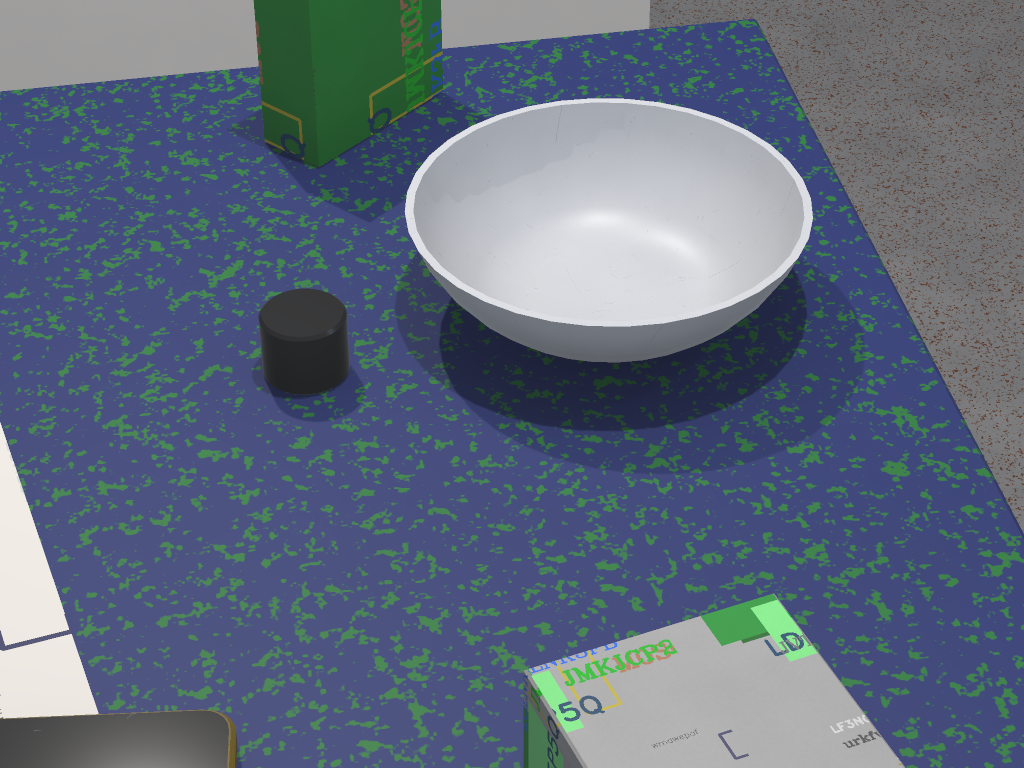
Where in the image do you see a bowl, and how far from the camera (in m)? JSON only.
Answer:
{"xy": [608, 225], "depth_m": 0.926}

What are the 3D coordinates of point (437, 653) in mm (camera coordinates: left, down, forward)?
(23, 82, 755)

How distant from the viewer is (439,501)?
2.661 ft

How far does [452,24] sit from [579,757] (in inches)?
28.82

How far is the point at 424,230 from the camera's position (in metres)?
0.88

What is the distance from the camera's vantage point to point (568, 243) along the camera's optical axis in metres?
0.92

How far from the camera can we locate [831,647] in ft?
2.48

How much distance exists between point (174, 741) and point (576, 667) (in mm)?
131

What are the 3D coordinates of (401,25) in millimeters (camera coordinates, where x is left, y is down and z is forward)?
(43, -140, 972)

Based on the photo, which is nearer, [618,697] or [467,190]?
[618,697]

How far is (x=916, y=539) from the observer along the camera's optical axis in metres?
0.80

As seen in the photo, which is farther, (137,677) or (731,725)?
(137,677)

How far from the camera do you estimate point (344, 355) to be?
0.86 metres

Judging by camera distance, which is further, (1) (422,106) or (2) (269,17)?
(1) (422,106)

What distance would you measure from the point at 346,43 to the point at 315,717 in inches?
12.38

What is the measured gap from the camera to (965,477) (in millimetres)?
820

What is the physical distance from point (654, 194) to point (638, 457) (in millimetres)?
137

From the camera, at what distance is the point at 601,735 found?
2.090ft
